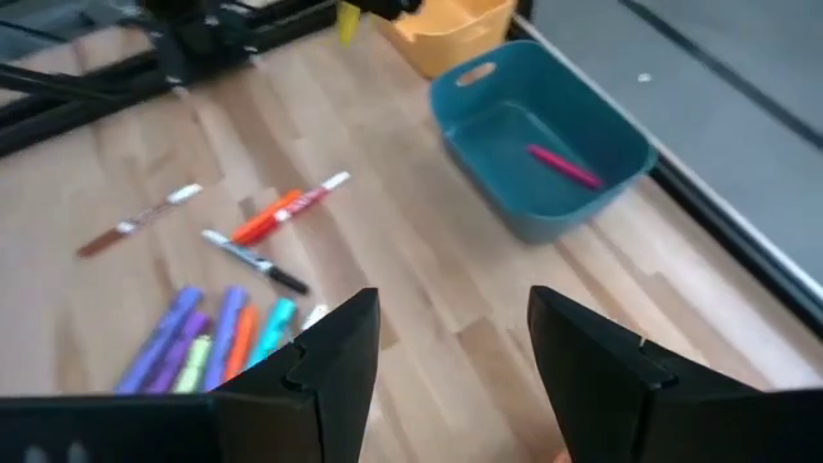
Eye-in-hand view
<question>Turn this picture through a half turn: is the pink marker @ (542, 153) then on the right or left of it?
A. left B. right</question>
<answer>A</answer>
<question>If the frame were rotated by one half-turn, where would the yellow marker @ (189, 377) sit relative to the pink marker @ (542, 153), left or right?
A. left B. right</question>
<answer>B</answer>
